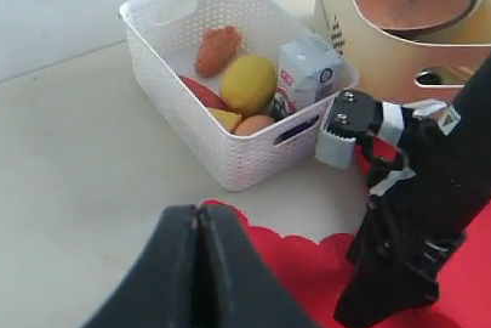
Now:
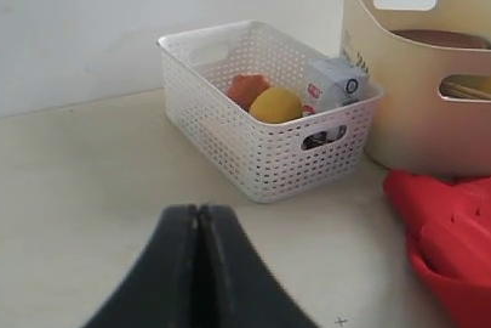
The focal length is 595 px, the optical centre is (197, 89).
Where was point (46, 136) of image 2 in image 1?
[12, 117]
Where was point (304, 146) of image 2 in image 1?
[276, 141]
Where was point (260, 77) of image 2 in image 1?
[232, 28]
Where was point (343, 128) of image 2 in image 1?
[317, 118]
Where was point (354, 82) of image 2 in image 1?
[328, 71]
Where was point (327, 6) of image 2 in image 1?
out of view
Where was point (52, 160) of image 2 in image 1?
[22, 149]
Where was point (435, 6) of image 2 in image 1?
out of view
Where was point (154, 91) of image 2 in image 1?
[121, 45]
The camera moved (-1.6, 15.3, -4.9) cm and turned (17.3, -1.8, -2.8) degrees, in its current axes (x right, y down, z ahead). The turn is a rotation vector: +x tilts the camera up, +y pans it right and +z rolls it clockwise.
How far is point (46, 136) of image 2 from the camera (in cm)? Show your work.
Match in image 1: (12, 117)
Lens distortion: small
With the camera's turn undone = (12, 117) rotated by (-17.3, 1.8, 2.8) degrees = (16, 295)
Disparity in y = 295 - 136 = 159 px
Pixels from centre = 295 - 89 = 206 px
Depth = (focal length · move down - pixels from centre · move ahead) / disparity = (595 · 15.3 - 206 · (-4.9)) / 159 = (9103.5 - (-1009.4)) / 159 = 10112.9 / 159 = 63.6 cm
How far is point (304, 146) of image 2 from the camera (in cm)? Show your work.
Match in image 1: (276, 141)
Lens distortion: small
With the camera's turn undone = (276, 141) rotated by (-17.3, 1.8, 2.8) degrees = (295, 338)
Disparity in y = 338 - 146 = 192 px
Pixels from centre = 338 - 89 = 249 px
Depth = (focal length · move down - pixels from centre · move ahead) / disparity = (595 · 15.3 - 249 · (-4.9)) / 192 = (9103.5 - (-1220.1)) / 192 = 10323.6 / 192 = 53.8 cm
